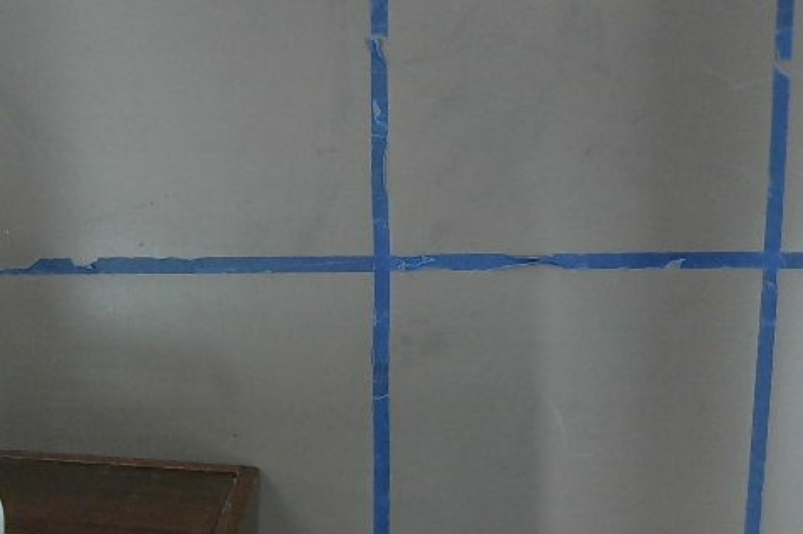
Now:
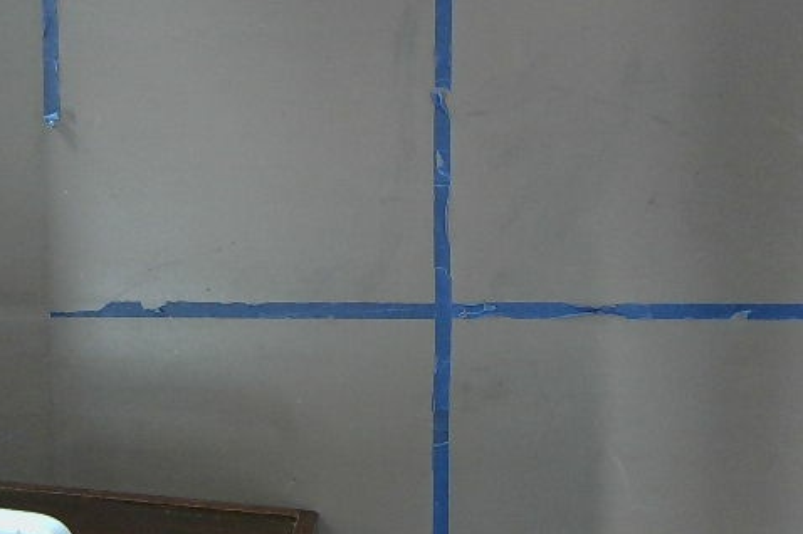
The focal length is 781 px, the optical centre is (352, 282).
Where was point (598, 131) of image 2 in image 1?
[536, 80]
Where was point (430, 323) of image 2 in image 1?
[369, 276]
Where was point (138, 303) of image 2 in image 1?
[69, 259]
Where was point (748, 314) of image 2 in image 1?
[681, 263]
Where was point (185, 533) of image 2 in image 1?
[122, 491]
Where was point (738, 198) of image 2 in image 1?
[673, 148]
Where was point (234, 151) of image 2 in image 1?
[164, 101]
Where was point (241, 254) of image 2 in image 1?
[174, 208]
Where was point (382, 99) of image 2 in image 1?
[317, 47]
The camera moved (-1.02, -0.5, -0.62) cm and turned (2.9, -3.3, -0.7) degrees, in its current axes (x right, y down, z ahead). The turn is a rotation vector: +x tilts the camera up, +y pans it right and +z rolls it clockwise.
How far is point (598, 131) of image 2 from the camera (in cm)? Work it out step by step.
Same point in image 1: (536, 80)
Lens distortion: small
Without the rotation = (536, 80) rotated by (-2.9, 3.3, 0.7) degrees = (584, 121)
Shift in x = 584 − 598 = -14 px
Pixels from centre = 584 − 352 = 232 px
Depth = (focal length × move right − pixels from centre × move ahead) ÷ shift = (781 × (-1.02) − 232 × (-0.62)) ÷ (-14) = (-796.62 − (-143.84)) ÷ (-14) = -652.78 ÷ (-14) = 46.6 cm
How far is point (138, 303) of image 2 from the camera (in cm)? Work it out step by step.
Same point in image 1: (69, 259)
Lens distortion: small
Without the rotation = (69, 259) rotated by (-2.9, 3.3, 0.7) degrees = (119, 295)
Shift in x = 119 − 138 = -19 px
Pixels from centre = 119 − 352 = -233 px
Depth = (focal length × move right − pixels from centre × move ahead) ÷ shift = (781 × (-1.02) − (-233) × (-0.62)) ÷ (-19) = (-796.62 − 144.46) ÷ (-19) = -941.08 ÷ (-19) = 49.5 cm
